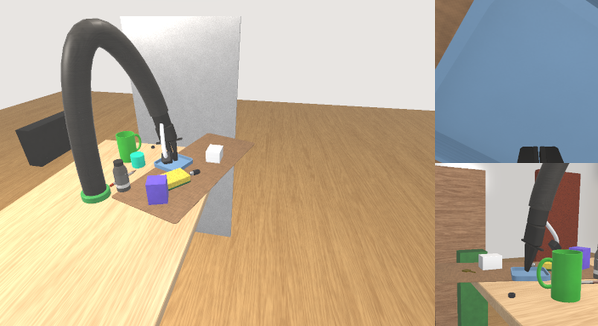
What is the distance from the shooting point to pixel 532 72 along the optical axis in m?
0.106

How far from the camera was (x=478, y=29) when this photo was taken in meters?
0.096

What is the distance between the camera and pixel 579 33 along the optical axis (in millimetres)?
89

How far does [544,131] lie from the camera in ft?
0.432

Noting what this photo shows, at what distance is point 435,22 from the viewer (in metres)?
0.102

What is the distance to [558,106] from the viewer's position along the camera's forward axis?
0.117 metres

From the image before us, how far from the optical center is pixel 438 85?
0.338 ft
